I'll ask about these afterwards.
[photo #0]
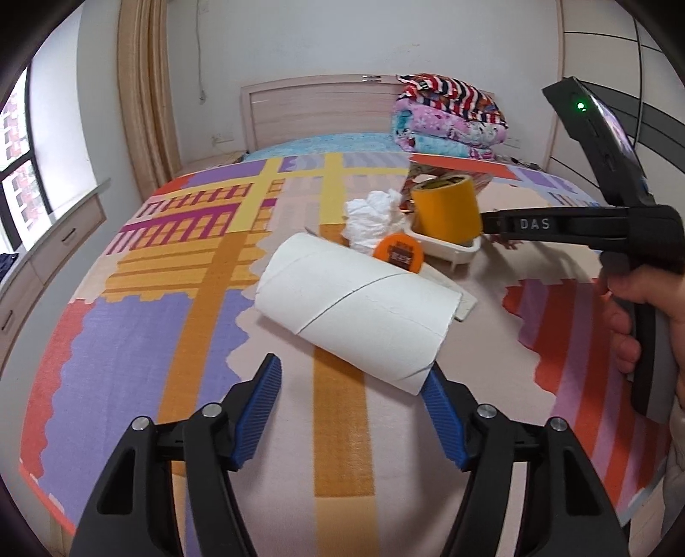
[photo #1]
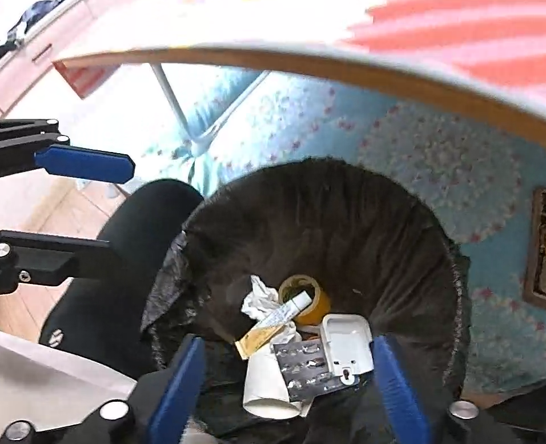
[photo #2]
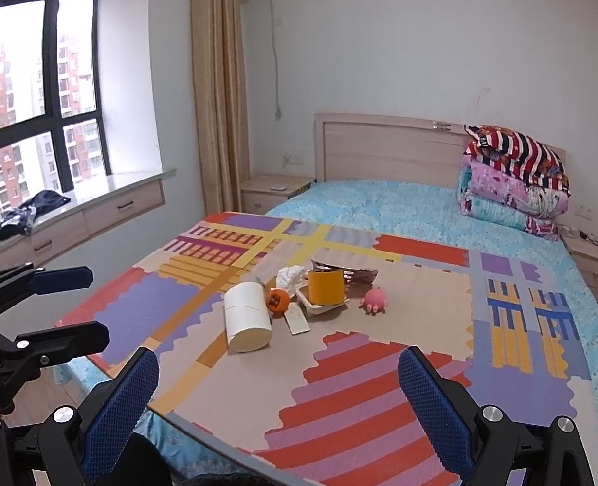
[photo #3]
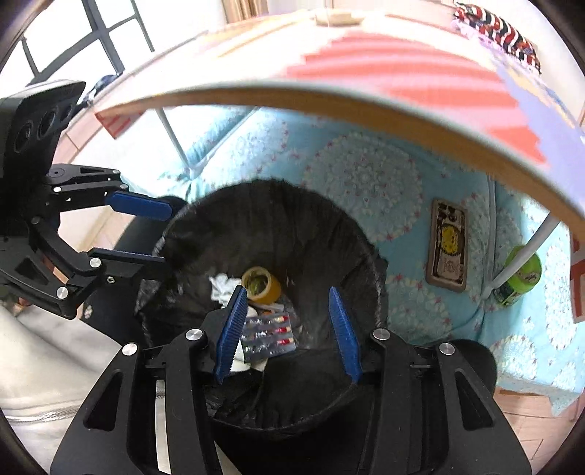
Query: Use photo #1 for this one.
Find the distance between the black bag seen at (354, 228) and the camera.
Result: 30.3 centimetres
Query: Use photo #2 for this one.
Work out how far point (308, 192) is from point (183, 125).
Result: 93.9 centimetres
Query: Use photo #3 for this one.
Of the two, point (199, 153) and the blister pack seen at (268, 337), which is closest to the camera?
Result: the blister pack seen at (268, 337)
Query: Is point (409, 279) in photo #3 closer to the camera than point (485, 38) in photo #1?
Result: no
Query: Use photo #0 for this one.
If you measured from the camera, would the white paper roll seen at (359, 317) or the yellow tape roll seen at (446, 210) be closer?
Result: the white paper roll
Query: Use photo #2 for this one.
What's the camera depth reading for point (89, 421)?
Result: 5.8 centimetres
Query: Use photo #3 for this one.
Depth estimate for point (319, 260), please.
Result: 24.1 centimetres
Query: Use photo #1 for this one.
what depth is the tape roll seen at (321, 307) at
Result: 34.8 centimetres
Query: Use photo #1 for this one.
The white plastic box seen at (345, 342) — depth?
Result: 33.4 centimetres
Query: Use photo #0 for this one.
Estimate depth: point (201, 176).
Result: 33.9 centimetres
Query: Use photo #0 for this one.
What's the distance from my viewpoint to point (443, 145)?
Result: 124.5 centimetres
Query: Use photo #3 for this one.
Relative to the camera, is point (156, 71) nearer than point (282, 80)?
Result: no
